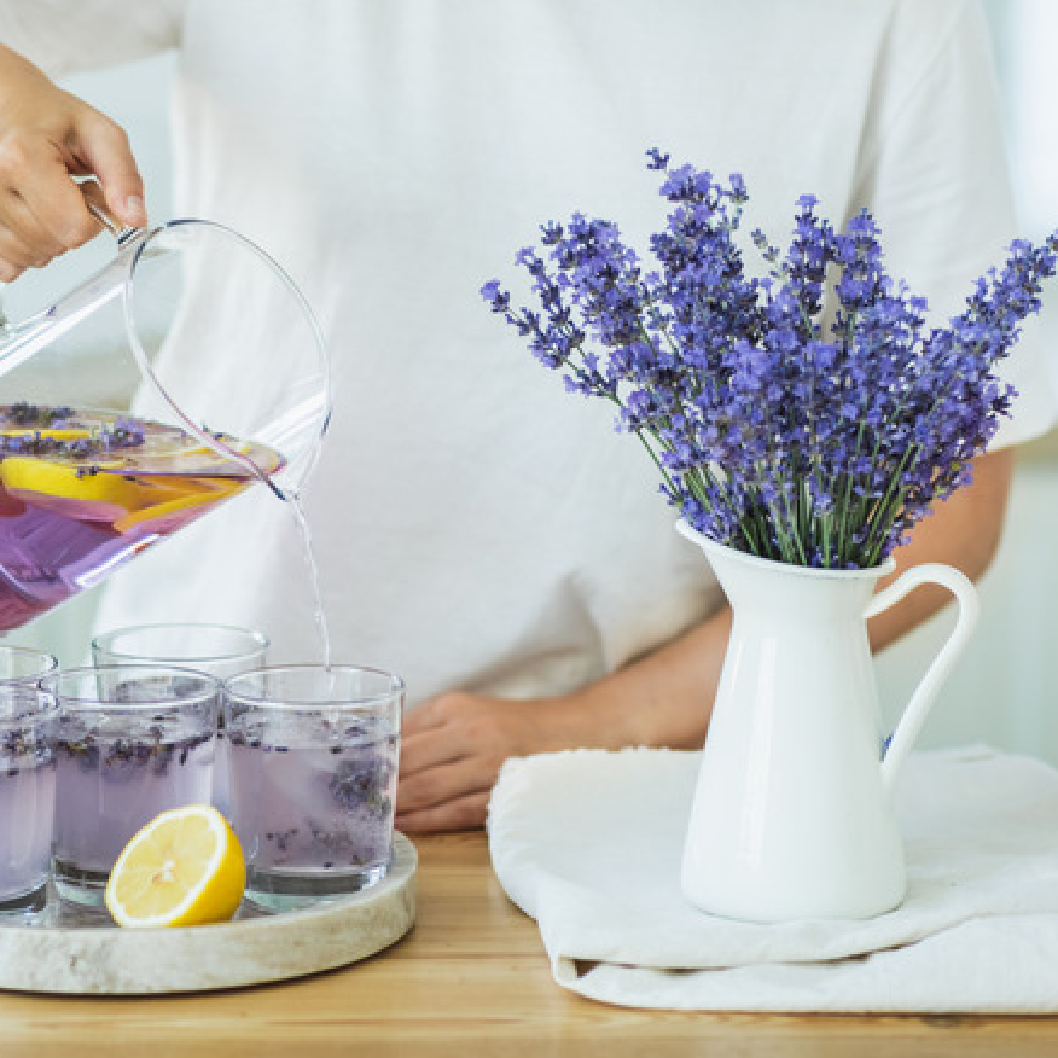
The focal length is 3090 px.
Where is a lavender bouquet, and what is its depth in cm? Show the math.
Pixel: (779, 368)
Endpoints: (484, 286), (991, 436)
Size in the image = √((991 - 484)² + (436 - 286)²) = 529 px
True size ≈ 23.4 cm
Distance from the camera = focal length × true size / size in the image = 3090 × 23.4 / 529 = 136.7 cm
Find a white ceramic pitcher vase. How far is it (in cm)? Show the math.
Pixel: (805, 745)
Endpoints: (781, 919), (829, 571)
Size in the image = √((829 - 781)² + (919 - 571)²) = 351 px
True size ≈ 16.1 cm
Distance from the camera = focal length × true size / size in the image = 3090 × 16.1 / 351 = 141.7 cm
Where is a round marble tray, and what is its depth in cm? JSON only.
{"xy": [107, 945], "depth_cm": 138.1}
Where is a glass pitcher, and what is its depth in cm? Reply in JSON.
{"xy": [95, 428], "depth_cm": 142.2}
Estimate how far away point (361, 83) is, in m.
1.811
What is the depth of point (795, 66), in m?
1.800
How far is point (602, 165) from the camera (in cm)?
180.4
